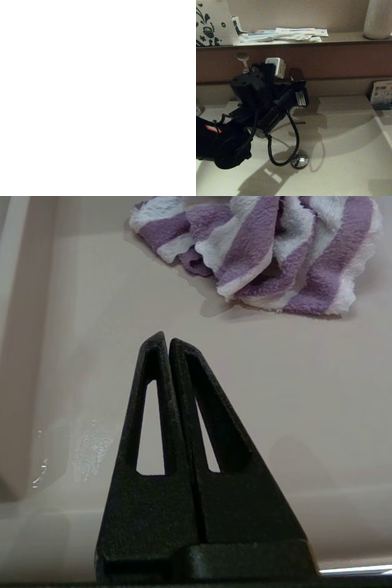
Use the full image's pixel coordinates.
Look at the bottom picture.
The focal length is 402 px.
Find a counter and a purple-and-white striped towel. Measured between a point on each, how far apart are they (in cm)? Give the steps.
Counter: at (364, 388), depth ≈ 23.4 cm
Purple-and-white striped towel: at (265, 233), depth ≈ 23.8 cm
Offset in the image plane ≈ 10.9 cm
Depth offset = 23.8 - 23.4 = 0.4 cm
Distance = √(offset in the image plane² + depth offset²) = √(10.9² + 0.4²) = 10.9 cm
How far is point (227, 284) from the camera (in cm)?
25.8
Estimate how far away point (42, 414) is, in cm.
24.2
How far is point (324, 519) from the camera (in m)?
0.193
